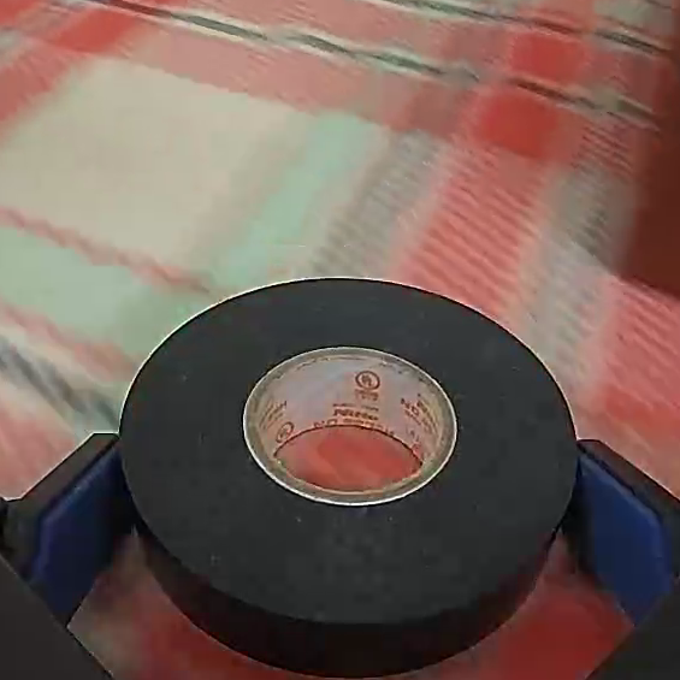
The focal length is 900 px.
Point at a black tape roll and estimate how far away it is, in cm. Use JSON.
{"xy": [320, 580], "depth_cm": 10.3}
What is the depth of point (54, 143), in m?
0.245
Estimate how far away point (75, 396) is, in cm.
17.0
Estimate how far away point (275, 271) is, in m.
0.205
